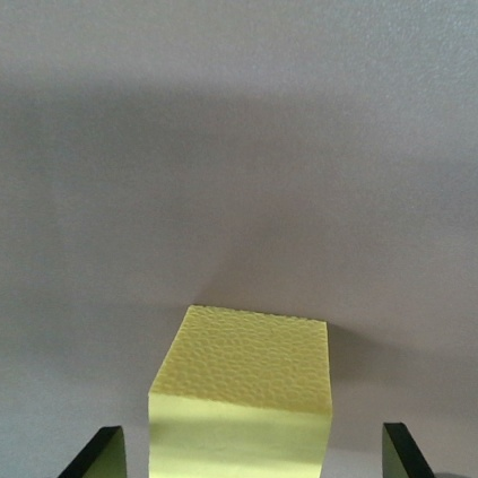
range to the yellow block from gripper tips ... 3 centimeters.
